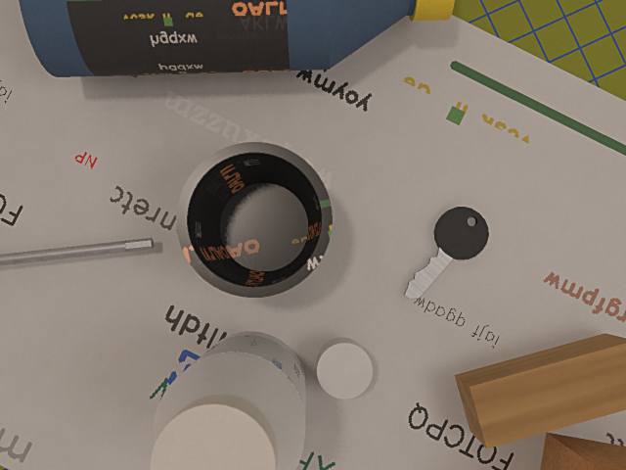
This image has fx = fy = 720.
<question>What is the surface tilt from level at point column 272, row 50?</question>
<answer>Around 67 degrees.</answer>
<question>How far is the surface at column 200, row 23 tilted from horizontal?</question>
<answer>Around 46 degrees.</answer>
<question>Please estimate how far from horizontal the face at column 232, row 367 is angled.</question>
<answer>Around 68 degrees.</answer>
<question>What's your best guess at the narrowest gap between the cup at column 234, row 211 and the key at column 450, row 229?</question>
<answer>Around 3.9 centimetres.</answer>
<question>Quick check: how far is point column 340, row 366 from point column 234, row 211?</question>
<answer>Around 7.4 centimetres.</answer>
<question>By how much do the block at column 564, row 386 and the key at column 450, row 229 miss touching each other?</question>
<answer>Around 3.4 centimetres.</answer>
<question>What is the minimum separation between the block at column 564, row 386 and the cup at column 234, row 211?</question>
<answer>Around 7.0 centimetres.</answer>
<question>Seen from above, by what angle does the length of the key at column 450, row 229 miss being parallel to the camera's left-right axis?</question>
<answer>Around 40 degrees.</answer>
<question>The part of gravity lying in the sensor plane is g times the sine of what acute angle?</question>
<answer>Around 2 degrees.</answer>
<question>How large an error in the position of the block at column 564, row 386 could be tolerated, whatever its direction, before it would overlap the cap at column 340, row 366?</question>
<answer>Around 3.4 centimetres.</answer>
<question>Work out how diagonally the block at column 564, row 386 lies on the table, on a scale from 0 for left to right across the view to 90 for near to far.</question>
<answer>Around 15 degrees.</answer>
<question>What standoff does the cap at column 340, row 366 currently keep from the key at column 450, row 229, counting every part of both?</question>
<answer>Around 2.6 centimetres.</answer>
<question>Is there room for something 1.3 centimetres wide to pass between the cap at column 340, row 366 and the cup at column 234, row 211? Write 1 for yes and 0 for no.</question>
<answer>1</answer>
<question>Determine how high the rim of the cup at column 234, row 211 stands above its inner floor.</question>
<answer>Around 5.1 centimetres.</answer>
